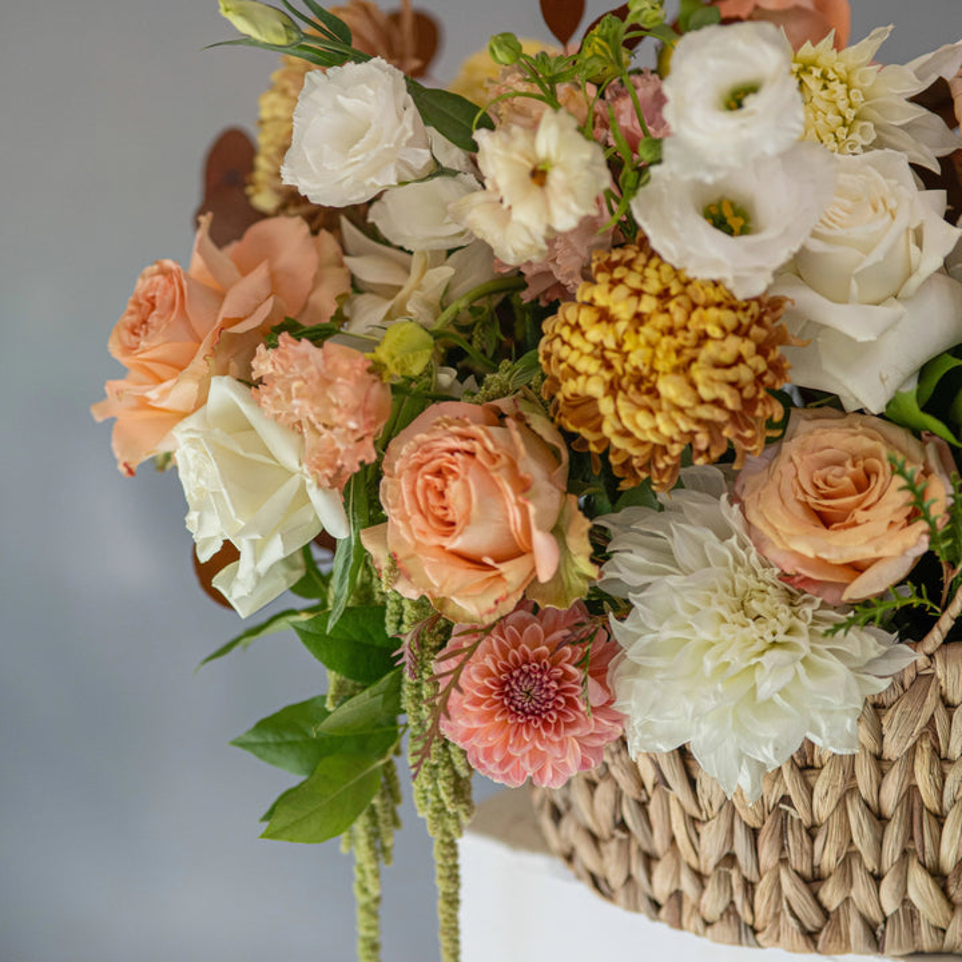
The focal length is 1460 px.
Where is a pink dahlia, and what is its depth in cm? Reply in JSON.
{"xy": [532, 695], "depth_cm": 57.5}
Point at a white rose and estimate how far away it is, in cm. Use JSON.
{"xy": [249, 495], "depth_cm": 59.0}
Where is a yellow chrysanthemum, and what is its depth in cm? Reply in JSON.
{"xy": [662, 366], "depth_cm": 50.8}
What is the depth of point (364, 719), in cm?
66.4
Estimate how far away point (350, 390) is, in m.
0.539
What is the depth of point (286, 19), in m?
0.581
